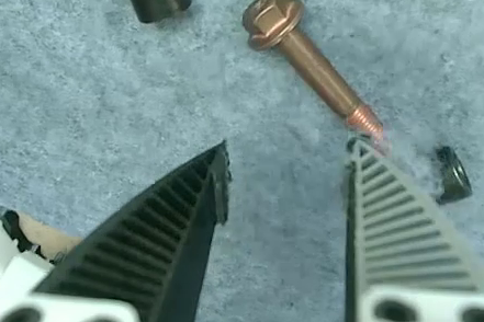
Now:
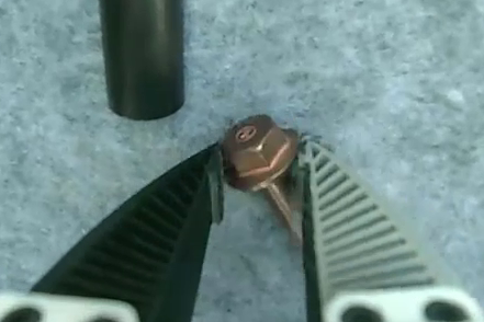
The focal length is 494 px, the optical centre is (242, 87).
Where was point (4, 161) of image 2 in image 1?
[92, 96]
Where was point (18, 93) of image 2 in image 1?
[84, 39]
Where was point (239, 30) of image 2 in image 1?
out of view
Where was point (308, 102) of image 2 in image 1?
out of view
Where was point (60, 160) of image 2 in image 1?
[128, 83]
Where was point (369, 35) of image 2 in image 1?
out of view
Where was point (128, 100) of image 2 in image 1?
[147, 8]
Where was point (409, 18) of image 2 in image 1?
out of view
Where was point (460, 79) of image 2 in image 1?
out of view
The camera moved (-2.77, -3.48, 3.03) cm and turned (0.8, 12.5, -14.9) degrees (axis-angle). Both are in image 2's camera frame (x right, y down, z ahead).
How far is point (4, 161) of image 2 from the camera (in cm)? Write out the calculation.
Match in image 1: (92, 96)
Lens distortion: small
Corrected for the turn = (92, 96) rotated by (-0.8, -12.5, 14.9) degrees = (-33, 46)
Disparity in y = 46 − 161 = -115 px
Pixels from centre = 46 − 87 = -41 px
Depth = (focal length × move down − pixels from centre × move ahead) / disparity = (494 × (-3.48) − (-41) × 3.03) / (-115) = (-1719.12 − (-124.23)) / (-115) = -1594.89 / (-115) = 13.9 cm
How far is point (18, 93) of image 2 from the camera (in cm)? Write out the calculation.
Match in image 1: (84, 39)
Lens distortion: small
Corrected for the turn = (84, 39) rotated by (-0.8, -12.5, 14.9) degrees = (-25, -16)
Disparity in y = -16 − 93 = -109 px
Pixels from centre = -16 − 87 = -103 px
Depth = (focal length × move down − pixels from centre × move ahead) / disparity = (494 × (-3.48) − (-103) × 3.03) / (-109) = (-1719.12 − (-312.09)) / (-109) = -1407.03 / (-109) = 12.9 cm
